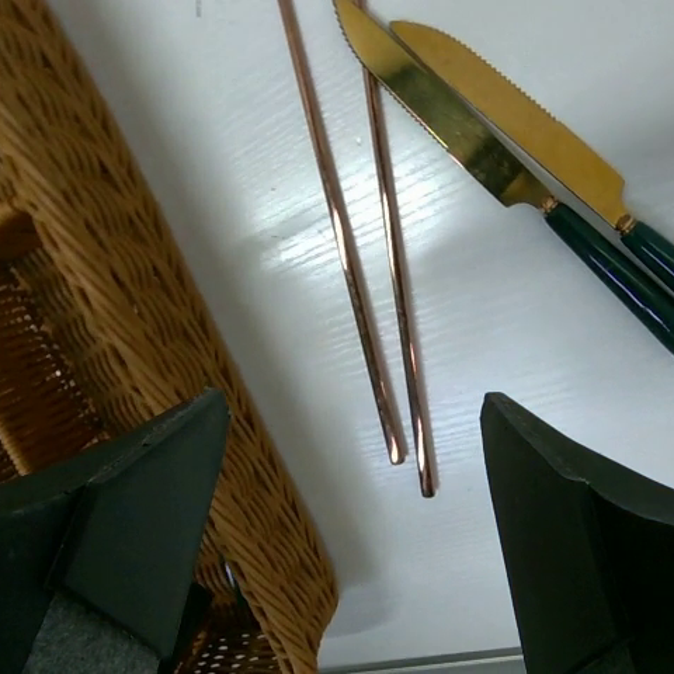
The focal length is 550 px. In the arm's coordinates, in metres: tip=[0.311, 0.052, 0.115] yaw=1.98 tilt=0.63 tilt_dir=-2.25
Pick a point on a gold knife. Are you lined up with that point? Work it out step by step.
Gold knife: pixel (559, 150)
Where the gripper would land, going straight down: (435, 307)
Gap right in the image ≈ 0.045 m
Gap up in the image ≈ 0.066 m
Image right, in the arm's axes = (cos(yaw), sin(yaw)) = (cos(1.98), sin(1.98)) = (-0.398, 0.917)
Image up, in the arm's axes = (-sin(yaw), cos(yaw)) = (-0.917, -0.398)
Move = gap right × image right + gap up × image up = 0.045 × (-0.398, 0.917) + 0.066 × (-0.917, -0.398) = (-0.078, 0.015) m
Target = tip + move = (0.311, 0.052) + (-0.078, 0.015) = (0.233, 0.067) m
Length of the move = √((-0.078)² + 0.015²) = 0.079 m
Lined up (within 0.02 m)? 0.079 ≥ 0.02, so no
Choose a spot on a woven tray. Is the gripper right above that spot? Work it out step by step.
Woven tray: pixel (62, 326)
Where the gripper would land, going straight down: (435, 307)
Gap right in the image ≈ -0.201 m
Gap up in the image ≈ -0.024 m
Image right, in the arm's axes = (cos(yaw), sin(yaw)) = (cos(1.98), sin(1.98)) = (-0.398, 0.917)
Image up, in the arm's axes = (-sin(yaw), cos(yaw)) = (-0.917, -0.398)
Move = gap right × image right + gap up × image up = -0.201 × (-0.398, 0.917) + (-0.024) × (-0.917, -0.398) = (0.102, -0.175) m
Target = tip + move = (0.311, 0.052) + (0.102, -0.175) = (0.413, -0.123) m
Length of the move = √(0.102² + (-0.175)²) = 0.203 m
Lined up (within 0.02 m)? 0.203 ≥ 0.02, so no
